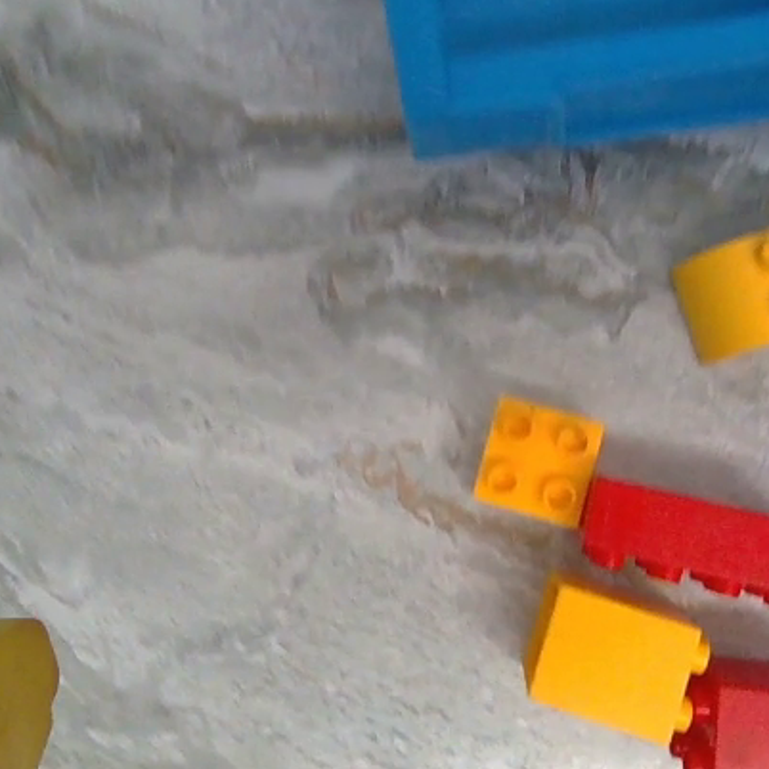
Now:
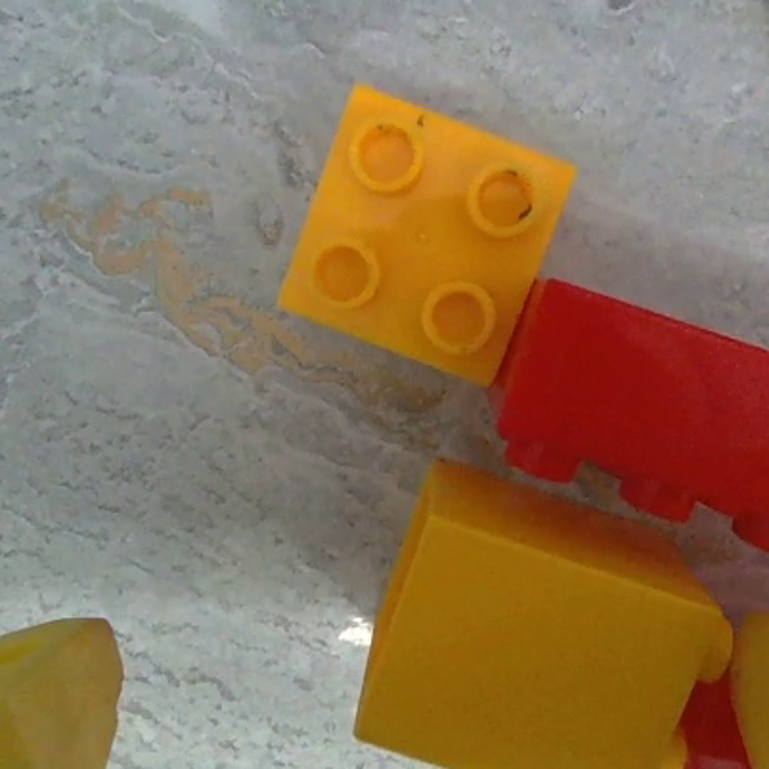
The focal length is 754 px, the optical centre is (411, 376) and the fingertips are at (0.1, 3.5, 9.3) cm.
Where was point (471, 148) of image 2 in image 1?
[556, 419]
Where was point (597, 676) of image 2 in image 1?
[644, 662]
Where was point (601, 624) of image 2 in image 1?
[643, 634]
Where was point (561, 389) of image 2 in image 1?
[611, 525]
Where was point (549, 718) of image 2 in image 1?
[625, 686]
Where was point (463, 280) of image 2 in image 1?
[559, 479]
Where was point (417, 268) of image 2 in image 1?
[538, 476]
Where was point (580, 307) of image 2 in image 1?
[615, 488]
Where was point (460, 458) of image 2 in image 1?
[564, 568]
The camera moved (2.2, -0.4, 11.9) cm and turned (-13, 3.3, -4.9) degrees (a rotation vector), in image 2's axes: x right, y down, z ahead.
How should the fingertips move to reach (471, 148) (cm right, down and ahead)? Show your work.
In image 1: (556, 419)
Lens distortion: small
With the camera's turn undone = (556, 419) rotated by (13, -3.3, 4.9) degrees = (516, 258)
Shift in y = 258 - 148 = 110 px
Pixels from centre = 258 - 376 = -118 px
Depth = (focal length * move down - pixels from centre * move ahead) / shift = (754 * (-0.4) - (-118) * 11.9) / 110 = (-301.6 - (-1404.2)) / 110 = 1102.6 / 110 = 10.0 cm
Right of the camera = (x - centre x) * depth / focal length = (471 - 411) * 10.0 / 754 = 0.8 cm
Down from the camera = (y - centre y) * depth / focal length = (148 - 376) * 10.0 / 754 = -3.0 cm
Offset = (right, down, depth) - fingertips = (0.8, -3.0, 10.0) - (0.1, 3.5, 9.3) = (0.7, -6.5, 0.7) cm
If I closed now, would that point be between the fingertips? no
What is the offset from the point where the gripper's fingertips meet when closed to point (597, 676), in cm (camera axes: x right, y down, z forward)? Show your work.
In image 1: (644, 662)
Lens distortion: small
With the camera's turn undone = (644, 662) rotated by (13, -3.3, 4.9) degrees = (569, 492)
Shift in y = 492 - 676 = -184 px
Pixels from centre = 492 - 376 = 116 px
Depth = (focal length * move down - pixels from centre * move ahead) / shift = (754 * (-0.4) - 116 * 11.9) / (-184) = (-301.6 - 1380.4) / (-184) = -1682 / (-184) = 9.1 cm
Right of the camera = (x - centre x) * depth / focal length = (597 - 411) * 9.1 / 754 = 2.2 cm
Down from the camera = (y - centre y) * depth / focal length = (676 - 376) * 9.1 / 754 = 3.6 cm
Offset = (right, down, depth) - fingertips = (2.2, 3.6, 9.1) - (0.1, 3.5, 9.3) = (2.1, 0.1, -0.2) cm
If I closed now, would that point be between the fingertips? maybe
